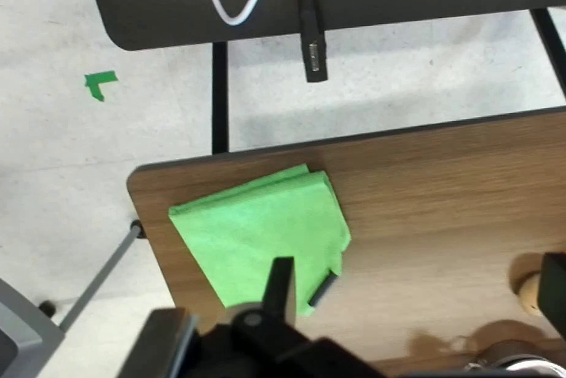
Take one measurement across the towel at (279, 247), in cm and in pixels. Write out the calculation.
True size ≈ 15.6 cm
Edges: (203, 273), (348, 225)
Size in the image = √((348 - 203)² + (273 - 225)²) = 153 px
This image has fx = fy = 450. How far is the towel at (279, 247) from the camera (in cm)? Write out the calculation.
Depth = focal length · true size / size in the image = 450 · 15.6 / 153 = 45.9 cm
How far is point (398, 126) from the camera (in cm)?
108.0
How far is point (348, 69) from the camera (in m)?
1.011
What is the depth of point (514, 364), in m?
0.495
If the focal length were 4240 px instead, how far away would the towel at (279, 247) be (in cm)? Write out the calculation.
Depth = focal length · true size / size in the image = 4240 · 15.6 / 153 = 432.3 cm
